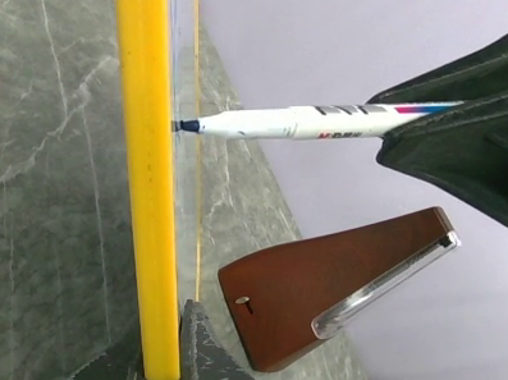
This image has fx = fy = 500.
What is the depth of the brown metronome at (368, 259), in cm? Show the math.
True size ~ 20.2 cm
Opposite edges: (235, 326), (448, 220)
Size in the image = sqrt((448 - 235)**2 + (326 - 220)**2) = 238 px
Depth = focal length * true size / size in the image = 500 * 20.2 / 238 = 42.4 cm
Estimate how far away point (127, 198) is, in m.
0.418
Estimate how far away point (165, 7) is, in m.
0.061
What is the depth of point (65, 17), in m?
0.459
